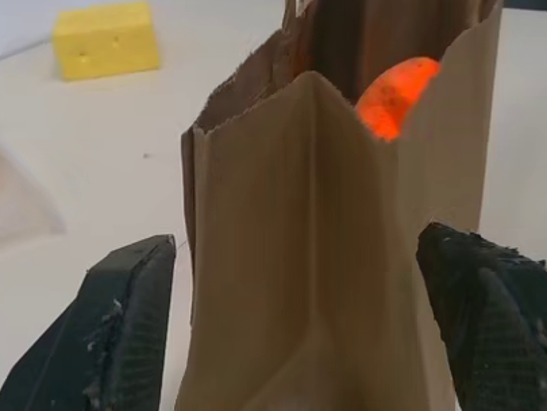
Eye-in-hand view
Query: distance from camera to the spot at (x=493, y=341), in centimeters? Round it. Just the number.
Result: 7
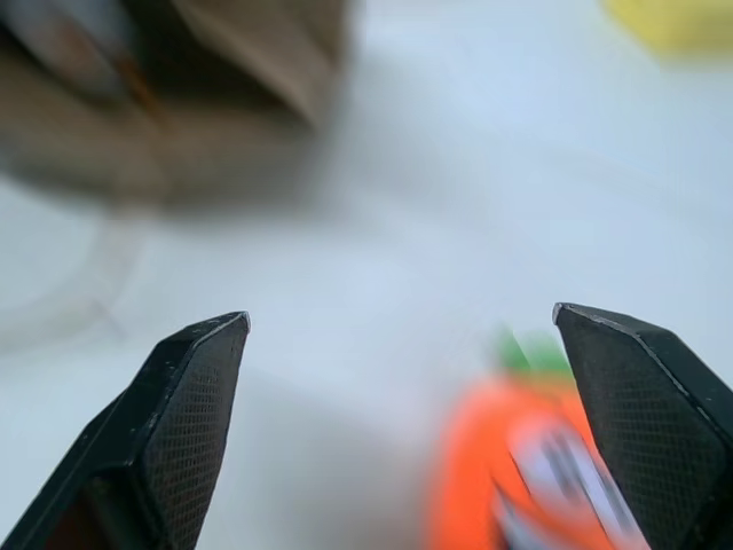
Query: distance from camera to the spot at (x=631, y=433), in centimeters? Round it. Just the number.
Result: 7
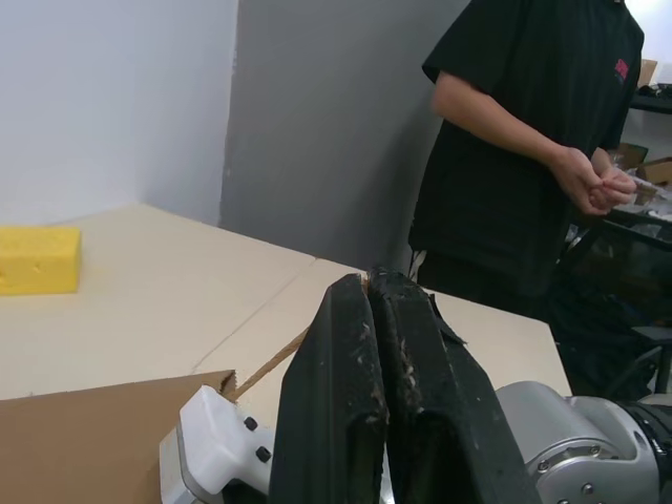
Query: distance from camera to the spot at (x=507, y=105), in centimeters? Round it. Just the number.
Result: 79
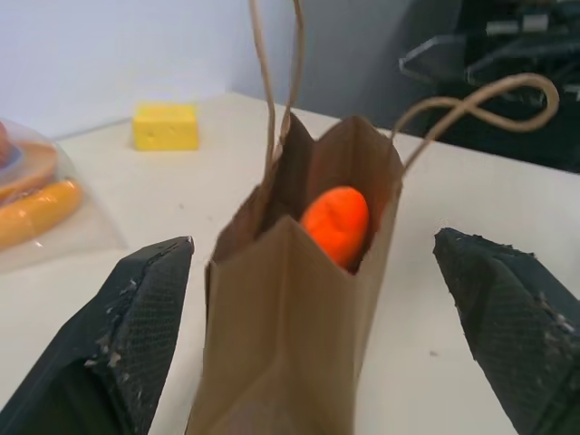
Query: distance from camera to the spot at (x=131, y=295), in centimeters? Round it. Just the number.
Result: 7
